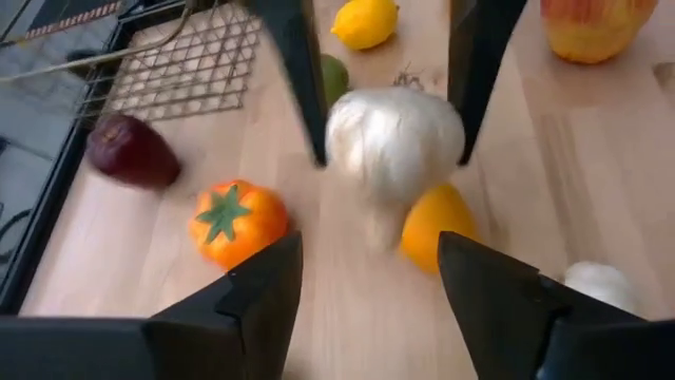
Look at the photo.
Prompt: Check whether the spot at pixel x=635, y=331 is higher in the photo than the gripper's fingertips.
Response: No.

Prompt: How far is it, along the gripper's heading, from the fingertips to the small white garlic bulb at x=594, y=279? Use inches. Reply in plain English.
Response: Counting only the direction the gripper points, the small white garlic bulb at x=594, y=279 is ahead of the jaw tips by 2.7 inches.

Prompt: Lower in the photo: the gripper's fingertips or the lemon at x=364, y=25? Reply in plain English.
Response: In the photo, the gripper's fingertips appear lower than the lemon at x=364, y=25.

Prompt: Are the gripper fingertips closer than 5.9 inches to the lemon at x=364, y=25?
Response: no

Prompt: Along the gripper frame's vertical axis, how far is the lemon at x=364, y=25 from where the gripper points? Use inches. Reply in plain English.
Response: The TCP, moving up or down in the tool frame to center on the lemon at x=364, y=25, needs to go 3.8 inches up.

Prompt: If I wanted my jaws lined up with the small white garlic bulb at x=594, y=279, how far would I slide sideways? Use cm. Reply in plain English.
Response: The left/right displacement of the small white garlic bulb at x=594, y=279 relative to the tool tip is 13.4 centimeters right.

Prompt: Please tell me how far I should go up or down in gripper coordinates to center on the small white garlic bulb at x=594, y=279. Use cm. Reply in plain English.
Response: The up/down offset of the small white garlic bulb at x=594, y=279 from the tool axis, in gripper coordinates, is 5.6 centimeters down.

